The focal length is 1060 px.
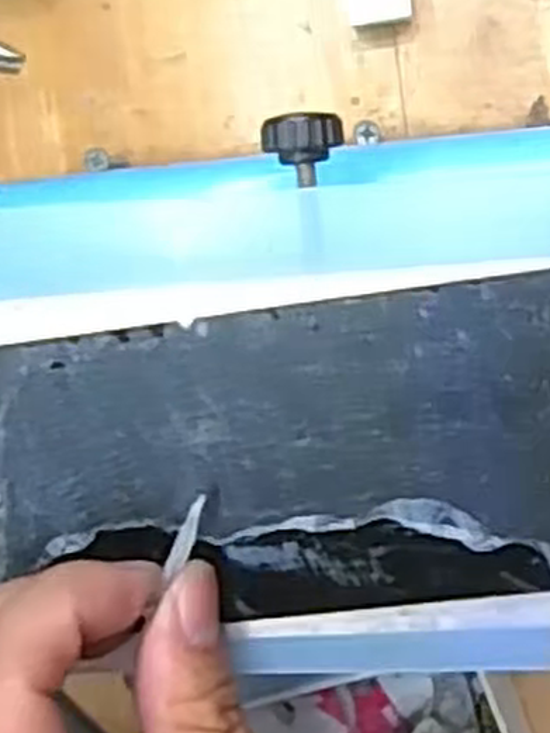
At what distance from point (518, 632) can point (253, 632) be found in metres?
0.058

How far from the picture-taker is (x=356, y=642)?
239mm

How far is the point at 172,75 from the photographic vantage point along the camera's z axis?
1.163 feet

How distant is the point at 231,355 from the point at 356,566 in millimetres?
53

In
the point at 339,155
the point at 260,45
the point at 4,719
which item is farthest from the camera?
the point at 260,45

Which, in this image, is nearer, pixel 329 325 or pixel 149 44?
pixel 329 325

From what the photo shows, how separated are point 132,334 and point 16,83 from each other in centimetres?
16.6

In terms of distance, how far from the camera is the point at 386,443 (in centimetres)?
22.6

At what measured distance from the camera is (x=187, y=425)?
0.234m

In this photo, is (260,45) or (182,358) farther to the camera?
(260,45)

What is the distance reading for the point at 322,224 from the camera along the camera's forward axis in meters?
0.277

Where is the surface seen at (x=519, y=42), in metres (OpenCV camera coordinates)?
(0.078, -0.104, 0.328)

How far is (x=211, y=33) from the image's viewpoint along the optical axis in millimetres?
348

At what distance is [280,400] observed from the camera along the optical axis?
228 mm

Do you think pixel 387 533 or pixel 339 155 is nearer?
pixel 387 533

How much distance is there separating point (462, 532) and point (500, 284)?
0.053 metres

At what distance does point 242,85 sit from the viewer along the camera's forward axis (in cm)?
34.9

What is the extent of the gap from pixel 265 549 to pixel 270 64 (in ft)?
0.579

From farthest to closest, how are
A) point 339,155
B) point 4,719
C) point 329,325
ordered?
point 339,155, point 329,325, point 4,719

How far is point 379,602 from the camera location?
0.771ft

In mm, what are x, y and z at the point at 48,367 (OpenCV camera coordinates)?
(-49, 0, 239)

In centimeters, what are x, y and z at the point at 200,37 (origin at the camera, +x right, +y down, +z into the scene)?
(-2.5, -11.0, 35.0)
